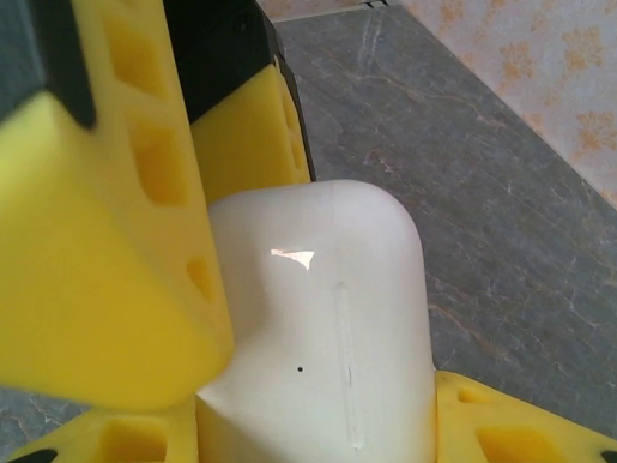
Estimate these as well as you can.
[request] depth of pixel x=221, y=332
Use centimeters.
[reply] around 6.3 centimeters
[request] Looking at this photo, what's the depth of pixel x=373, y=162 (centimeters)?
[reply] around 51.1 centimeters
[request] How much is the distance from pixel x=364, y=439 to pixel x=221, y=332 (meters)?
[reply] around 0.029 meters
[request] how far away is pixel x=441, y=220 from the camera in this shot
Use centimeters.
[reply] around 47.3 centimeters
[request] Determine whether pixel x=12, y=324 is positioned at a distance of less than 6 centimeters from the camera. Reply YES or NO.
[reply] YES
